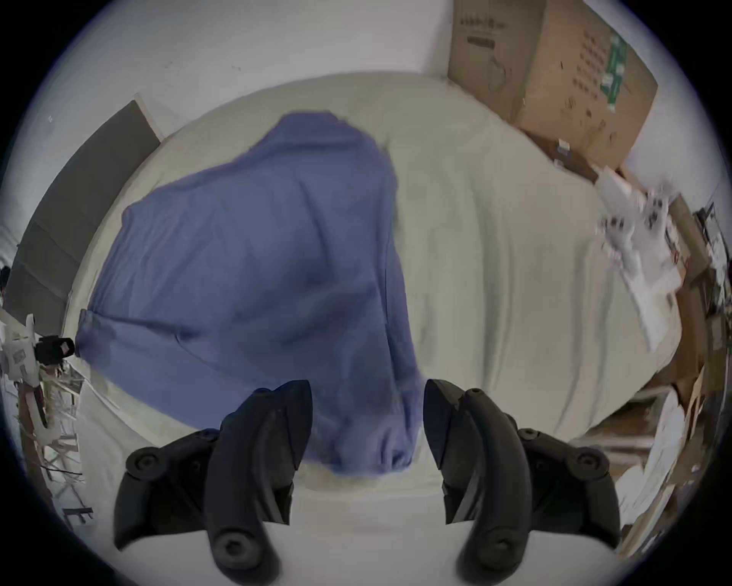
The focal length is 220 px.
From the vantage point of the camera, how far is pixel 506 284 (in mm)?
190

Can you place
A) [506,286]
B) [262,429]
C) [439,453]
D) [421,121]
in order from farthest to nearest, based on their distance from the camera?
1. [421,121]
2. [506,286]
3. [439,453]
4. [262,429]

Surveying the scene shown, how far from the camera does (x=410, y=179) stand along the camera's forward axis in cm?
25.2

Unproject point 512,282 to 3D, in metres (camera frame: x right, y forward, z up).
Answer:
(0.150, 0.190, 0.012)

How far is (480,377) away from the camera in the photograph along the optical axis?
159mm

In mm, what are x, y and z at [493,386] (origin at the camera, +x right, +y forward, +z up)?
(110, 155, -80)

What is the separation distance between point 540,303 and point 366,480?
0.235 meters

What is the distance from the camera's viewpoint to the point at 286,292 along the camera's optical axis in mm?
197

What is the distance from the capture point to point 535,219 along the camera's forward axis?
0.734 ft

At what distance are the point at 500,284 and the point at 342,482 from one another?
0.759ft

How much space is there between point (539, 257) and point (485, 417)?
22.8cm

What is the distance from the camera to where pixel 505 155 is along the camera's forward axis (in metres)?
0.286

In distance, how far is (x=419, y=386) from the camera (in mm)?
158

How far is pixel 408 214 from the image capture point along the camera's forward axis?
0.227 metres

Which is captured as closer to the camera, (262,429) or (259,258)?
(262,429)

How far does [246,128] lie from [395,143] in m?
0.396

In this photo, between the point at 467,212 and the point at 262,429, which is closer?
the point at 262,429

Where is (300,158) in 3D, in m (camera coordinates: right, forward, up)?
(-0.094, 0.265, 0.195)

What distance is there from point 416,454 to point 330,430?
73mm

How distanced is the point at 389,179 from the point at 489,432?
0.893ft

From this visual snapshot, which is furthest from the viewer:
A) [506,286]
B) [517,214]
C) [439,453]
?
[517,214]

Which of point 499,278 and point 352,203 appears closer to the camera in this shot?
point 499,278

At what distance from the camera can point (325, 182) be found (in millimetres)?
242
